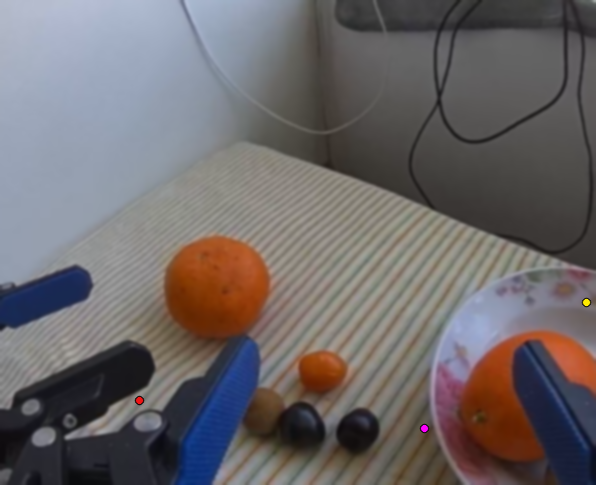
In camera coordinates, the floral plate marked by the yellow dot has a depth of 205 mm.
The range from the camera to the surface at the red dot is 238 mm.
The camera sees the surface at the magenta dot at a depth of 196 mm.
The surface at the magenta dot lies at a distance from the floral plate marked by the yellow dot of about 135 mm.
